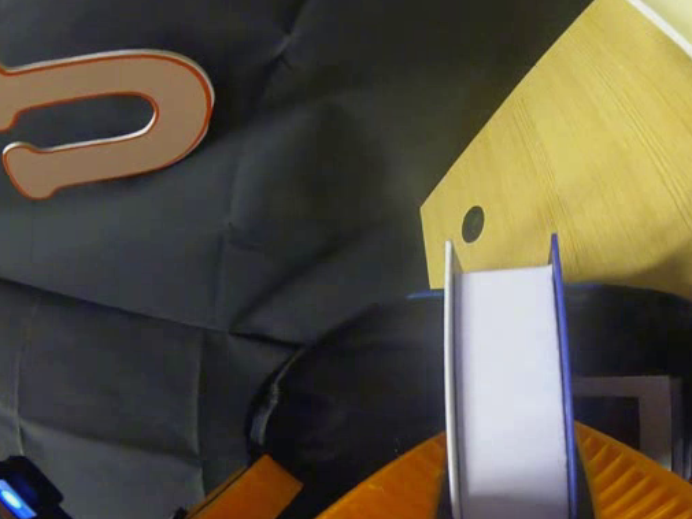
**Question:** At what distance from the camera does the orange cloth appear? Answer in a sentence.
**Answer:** I don't see an orange cloth.

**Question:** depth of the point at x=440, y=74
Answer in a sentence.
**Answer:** The distance from the camera to the point at x=440, y=74 comes out to 0.472 metres.

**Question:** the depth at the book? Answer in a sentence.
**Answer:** In this image, the depth of the book is roughly 0.107 metres.

